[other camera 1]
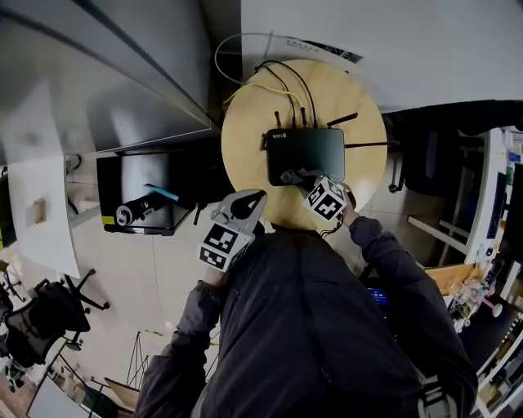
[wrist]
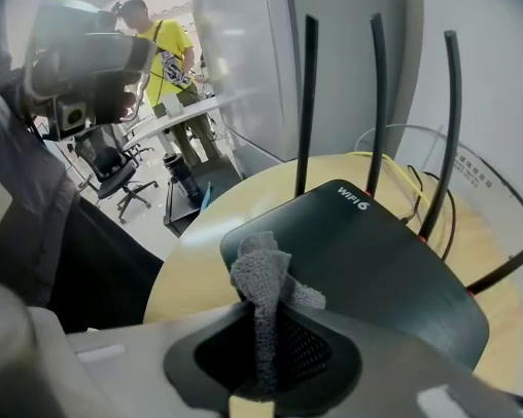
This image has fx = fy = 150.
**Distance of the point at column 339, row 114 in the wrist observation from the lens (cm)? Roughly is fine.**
34 cm.

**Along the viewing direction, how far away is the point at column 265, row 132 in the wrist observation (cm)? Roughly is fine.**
37 cm.

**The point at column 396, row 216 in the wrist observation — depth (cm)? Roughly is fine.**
18 cm.

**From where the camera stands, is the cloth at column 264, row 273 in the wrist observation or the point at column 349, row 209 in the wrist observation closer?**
The cloth at column 264, row 273 in the wrist observation.

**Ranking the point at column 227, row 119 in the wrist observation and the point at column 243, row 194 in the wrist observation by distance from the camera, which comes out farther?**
The point at column 227, row 119 in the wrist observation.

